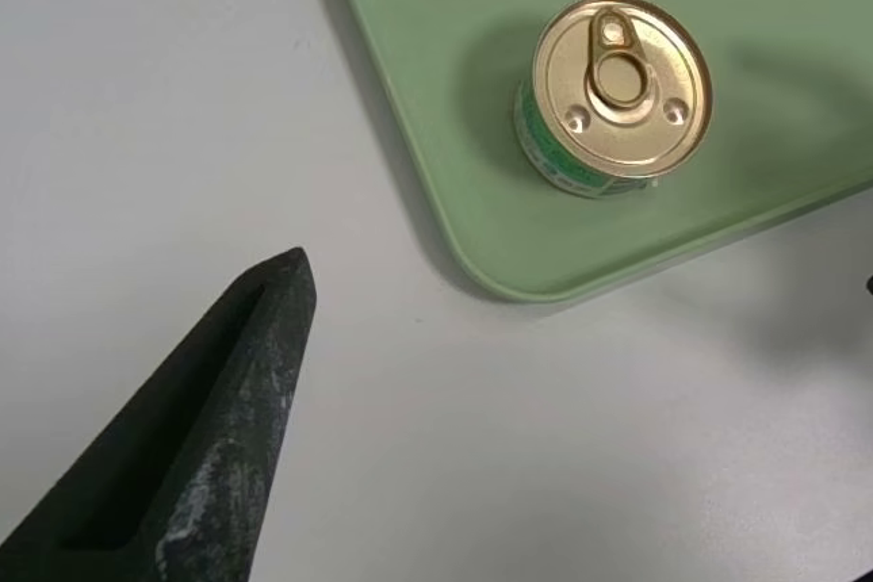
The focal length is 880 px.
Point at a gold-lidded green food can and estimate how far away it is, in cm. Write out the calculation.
Position in the image: (615, 94)
Opposite edges: (531, 64), (702, 138)
Size in pixels = √((702 − 531)² + (138 − 64)²) = 186 px
True size ≈ 6.4 cm
Depth = focal length × true size ÷ size in pixels = 880 × 6.4 ÷ 186 = 30.3 cm
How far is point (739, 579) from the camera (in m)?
0.323
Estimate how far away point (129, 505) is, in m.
0.081
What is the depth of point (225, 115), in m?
0.294
